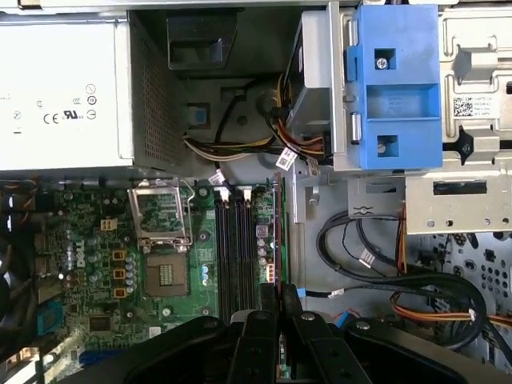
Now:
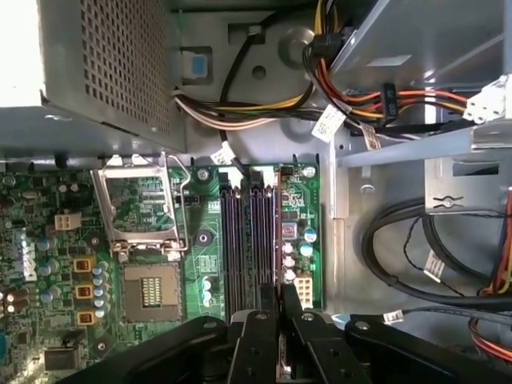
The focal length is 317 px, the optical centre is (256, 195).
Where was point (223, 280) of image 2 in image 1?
[216, 266]
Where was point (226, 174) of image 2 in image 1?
[218, 191]
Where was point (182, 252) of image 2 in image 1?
[188, 246]
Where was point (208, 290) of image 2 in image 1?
[206, 273]
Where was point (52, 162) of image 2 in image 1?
[96, 182]
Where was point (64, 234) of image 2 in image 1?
[105, 234]
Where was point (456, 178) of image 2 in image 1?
[368, 195]
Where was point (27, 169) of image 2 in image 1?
[79, 188]
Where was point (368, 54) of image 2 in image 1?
[304, 120]
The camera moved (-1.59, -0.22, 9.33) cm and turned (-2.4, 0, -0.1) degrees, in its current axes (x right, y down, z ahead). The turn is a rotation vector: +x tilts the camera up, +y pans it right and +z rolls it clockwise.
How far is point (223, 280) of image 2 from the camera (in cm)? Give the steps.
Match in image 1: (216, 266)
Lens distortion: small
Corrected for the turn = (216, 266) rotated by (2.4, 0, 0.1) degrees = (216, 252)
Shift in y = 252 - 280 = -28 px
Pixels from centre = 252 - 195 = 57 px
Depth = (focal length · move down - pixels from centre · move ahead) / shift = (317 · (-0.22) - 57 · 9.33) / (-28) = (-69.74 - 531.81) / (-28) = -601.55 / (-28) = 21.5 cm
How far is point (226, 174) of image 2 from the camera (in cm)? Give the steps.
Match in image 1: (218, 191)
Lens distortion: small
Corrected for the turn = (218, 191) rotated by (2.4, 0, 0.1) degrees = (218, 178)
Shift in x = 218 - 226 = -8 px, too small to triangulate
Depth by eye ≈ 19.8 cm
